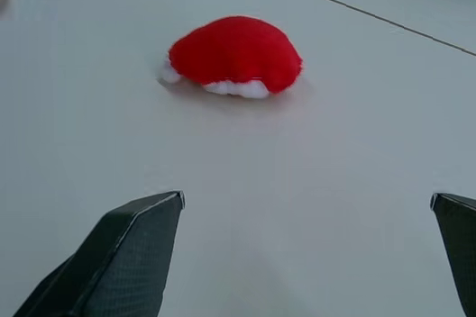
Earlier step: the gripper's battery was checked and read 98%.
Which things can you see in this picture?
A red and white plush item and two dark gripper fingers are in view.
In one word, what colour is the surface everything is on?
White
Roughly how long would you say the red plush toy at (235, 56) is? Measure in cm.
8.1 cm
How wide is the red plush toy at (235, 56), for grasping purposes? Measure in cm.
4.9 cm
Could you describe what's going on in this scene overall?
A soft, fuzzy red item with white parts along its lower edge rests on a plain, pale surface. Two dark gripper fingers reach in from the lower left and the right edge, with nothing held between them. A thin dark line crosses the surface in the upper right corner.
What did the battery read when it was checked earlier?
It read 98%.
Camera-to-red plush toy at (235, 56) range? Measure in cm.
20.5 cm
